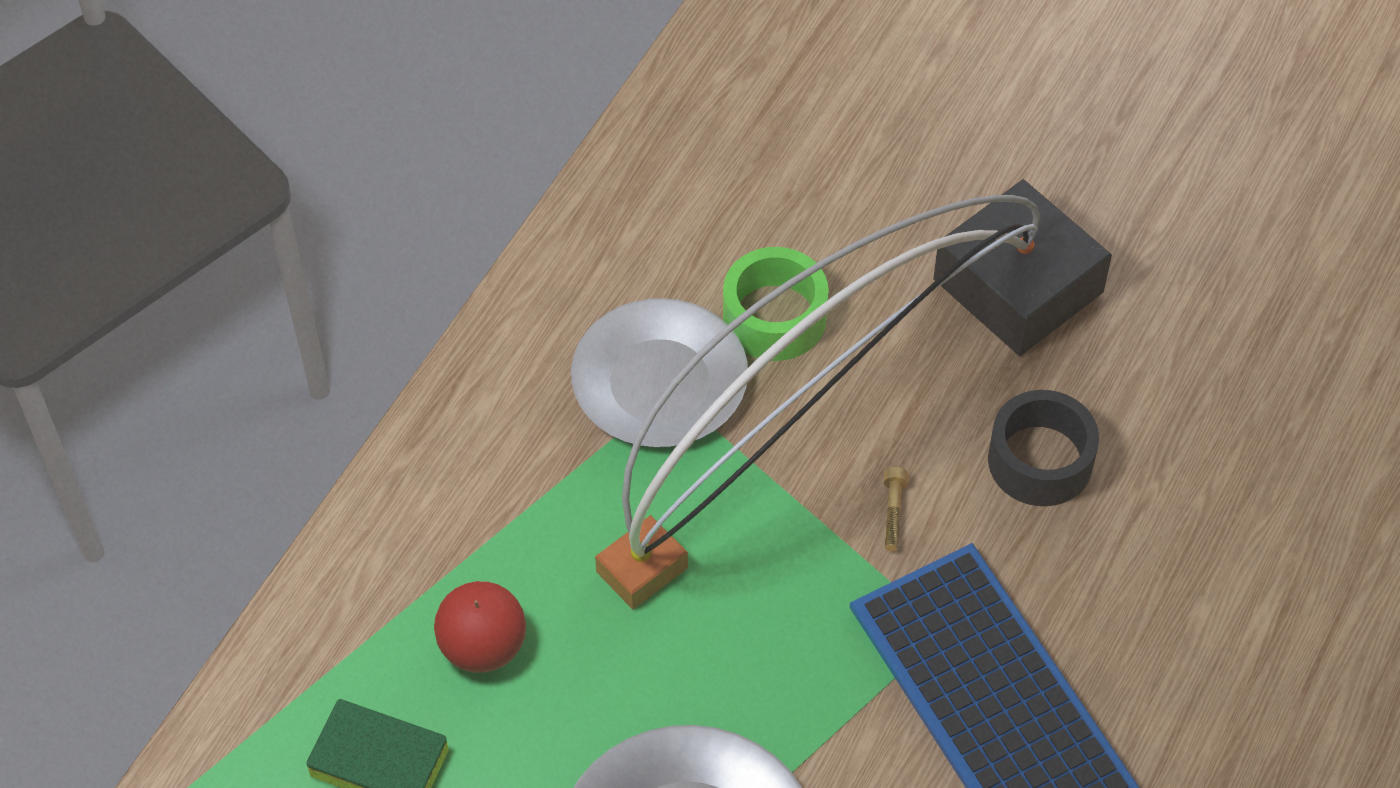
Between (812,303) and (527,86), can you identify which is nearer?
(812,303)

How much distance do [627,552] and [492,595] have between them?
13.9 centimetres

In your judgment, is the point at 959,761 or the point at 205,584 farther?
the point at 205,584

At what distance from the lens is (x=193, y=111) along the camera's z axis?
3.288m

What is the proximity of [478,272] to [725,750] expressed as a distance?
155.4 cm

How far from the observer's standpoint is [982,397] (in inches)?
98.13

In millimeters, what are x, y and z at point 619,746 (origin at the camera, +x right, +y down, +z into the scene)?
(-70, 308, 2277)

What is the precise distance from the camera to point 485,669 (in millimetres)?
2300

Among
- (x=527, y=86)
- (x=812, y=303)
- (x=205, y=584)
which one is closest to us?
(x=812, y=303)

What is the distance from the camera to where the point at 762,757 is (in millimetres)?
2272

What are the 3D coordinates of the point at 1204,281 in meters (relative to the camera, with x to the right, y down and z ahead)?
(0.497, -0.111, 2.565)

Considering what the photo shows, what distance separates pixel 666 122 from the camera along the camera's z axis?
267.3 cm

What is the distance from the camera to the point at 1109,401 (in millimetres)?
2490

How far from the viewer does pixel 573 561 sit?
239.6cm

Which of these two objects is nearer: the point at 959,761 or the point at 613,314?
the point at 959,761

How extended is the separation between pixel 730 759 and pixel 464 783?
234 millimetres

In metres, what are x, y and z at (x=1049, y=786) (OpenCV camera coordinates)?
(0.303, 0.340, 2.256)

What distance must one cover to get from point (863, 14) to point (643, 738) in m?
0.873

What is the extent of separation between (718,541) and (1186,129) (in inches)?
26.83

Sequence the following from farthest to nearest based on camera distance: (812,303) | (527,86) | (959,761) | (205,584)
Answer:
(527,86), (205,584), (812,303), (959,761)

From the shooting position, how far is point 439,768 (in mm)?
2280

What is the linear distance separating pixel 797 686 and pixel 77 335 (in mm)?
1185

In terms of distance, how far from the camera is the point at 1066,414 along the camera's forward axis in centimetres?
244.1
